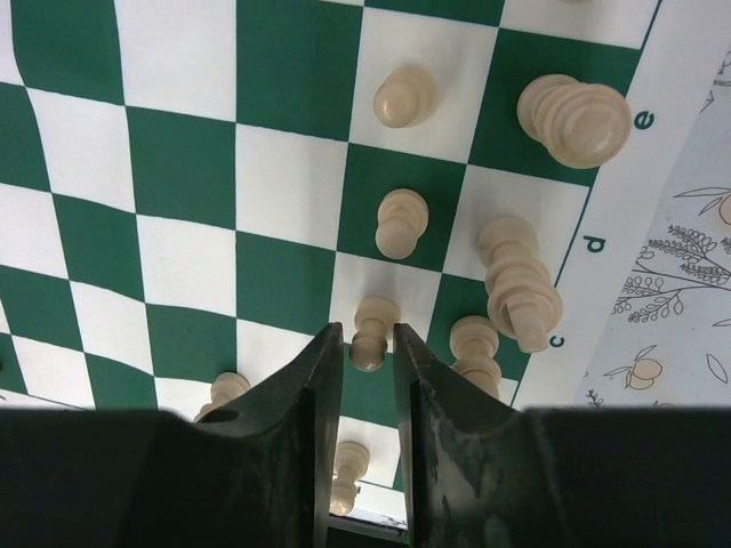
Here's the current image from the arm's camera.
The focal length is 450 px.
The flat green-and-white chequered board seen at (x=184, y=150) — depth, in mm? Its depth is about 149mm.
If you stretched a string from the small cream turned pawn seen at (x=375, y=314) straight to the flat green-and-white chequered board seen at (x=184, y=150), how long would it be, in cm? Estimated: 8.5cm.
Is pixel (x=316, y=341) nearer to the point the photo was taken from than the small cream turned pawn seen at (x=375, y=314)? Yes
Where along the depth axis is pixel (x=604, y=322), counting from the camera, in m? The camera is 0.150m from pixel (x=604, y=322).
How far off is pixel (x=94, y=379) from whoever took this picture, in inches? The depth is 8.1in.
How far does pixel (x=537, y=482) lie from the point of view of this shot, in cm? That's 3.5cm.
